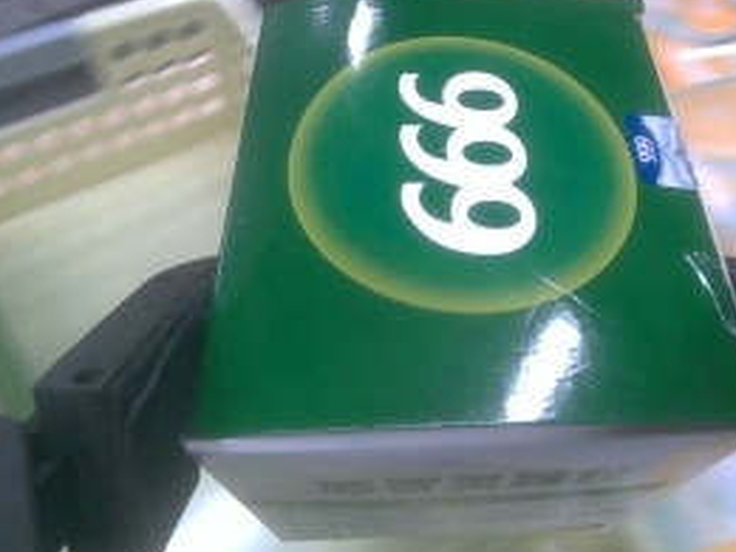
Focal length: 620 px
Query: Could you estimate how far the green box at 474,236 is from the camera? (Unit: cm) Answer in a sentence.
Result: Along the camera's viewing axis, the green box at 474,236 is 7.5 centimeters out.
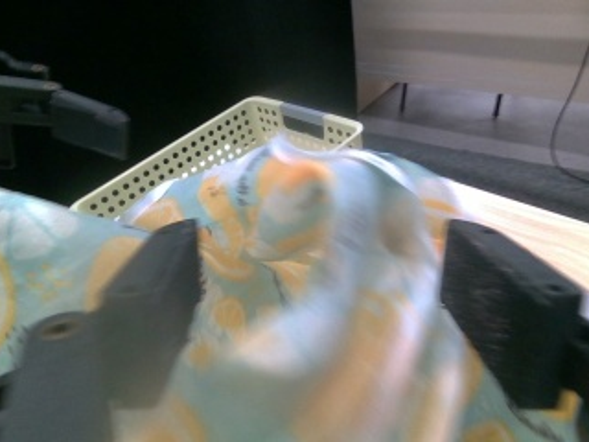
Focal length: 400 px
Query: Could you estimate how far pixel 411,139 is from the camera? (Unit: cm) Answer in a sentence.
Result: Along the camera's viewing axis, pixel 411,139 is 175.5 centimeters out.
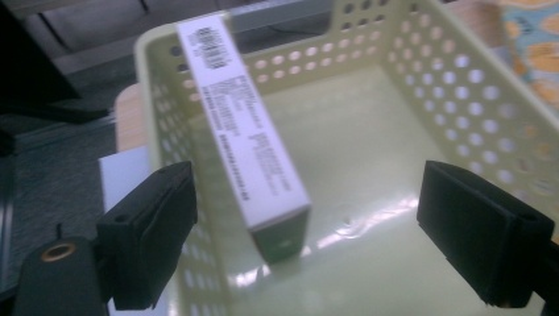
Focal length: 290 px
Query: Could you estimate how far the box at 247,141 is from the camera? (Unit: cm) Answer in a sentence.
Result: Along the camera's viewing axis, the box at 247,141 is 13.6 centimeters out.
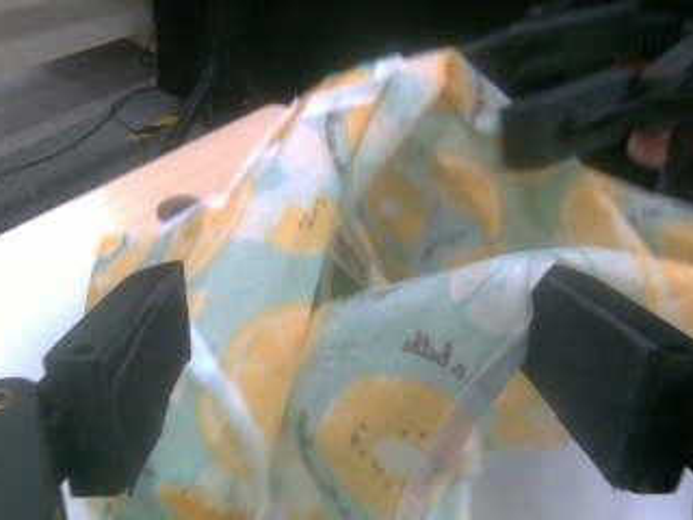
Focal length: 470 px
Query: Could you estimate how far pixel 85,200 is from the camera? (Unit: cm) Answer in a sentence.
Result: Along the camera's viewing axis, pixel 85,200 is 45.7 centimeters out.
